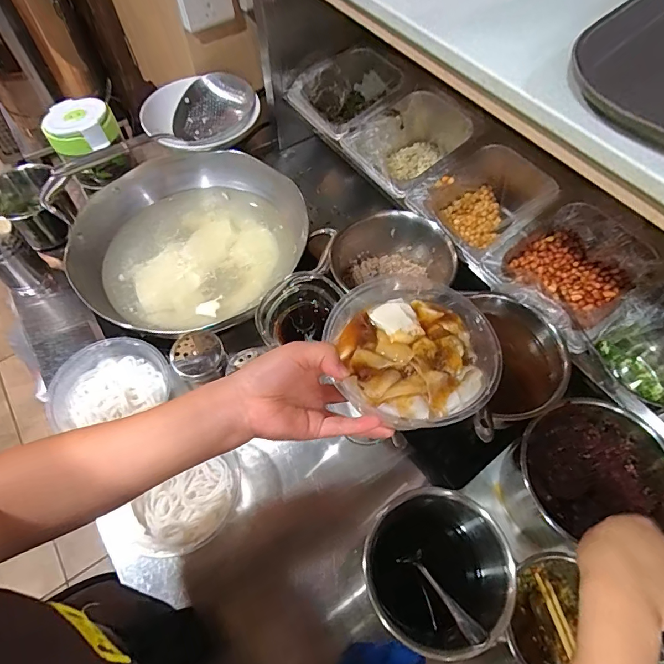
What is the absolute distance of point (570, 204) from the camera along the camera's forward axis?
23.26 inches

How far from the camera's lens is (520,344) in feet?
1.736

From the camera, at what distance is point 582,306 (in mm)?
553

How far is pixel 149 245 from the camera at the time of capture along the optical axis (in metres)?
0.746

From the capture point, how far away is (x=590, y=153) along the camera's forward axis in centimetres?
28.5

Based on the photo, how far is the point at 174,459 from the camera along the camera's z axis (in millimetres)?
326

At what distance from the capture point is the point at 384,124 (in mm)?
708

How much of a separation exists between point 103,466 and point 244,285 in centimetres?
43.5

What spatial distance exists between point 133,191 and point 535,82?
0.670m

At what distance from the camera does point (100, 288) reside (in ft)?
2.361

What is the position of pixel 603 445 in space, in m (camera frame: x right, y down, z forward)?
(0.308, 0.129, 0.501)

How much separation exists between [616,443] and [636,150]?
0.350m

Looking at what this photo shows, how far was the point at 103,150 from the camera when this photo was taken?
2.330 feet

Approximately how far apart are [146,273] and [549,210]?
60.9 centimetres

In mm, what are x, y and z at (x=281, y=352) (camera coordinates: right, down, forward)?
(-39, 16, 341)

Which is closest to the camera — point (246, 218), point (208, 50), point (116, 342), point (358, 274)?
point (116, 342)

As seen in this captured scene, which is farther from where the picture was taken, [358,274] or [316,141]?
[316,141]

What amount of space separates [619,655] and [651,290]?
0.401 m

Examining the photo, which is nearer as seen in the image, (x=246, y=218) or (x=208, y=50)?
(x=246, y=218)

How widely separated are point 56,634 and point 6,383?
158.1cm

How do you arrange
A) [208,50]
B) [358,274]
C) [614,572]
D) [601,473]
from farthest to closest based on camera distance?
[208,50] → [358,274] → [601,473] → [614,572]

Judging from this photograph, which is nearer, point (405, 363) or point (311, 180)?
point (405, 363)

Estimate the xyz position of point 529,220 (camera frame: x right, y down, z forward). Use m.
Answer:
(0.266, -0.150, 0.594)
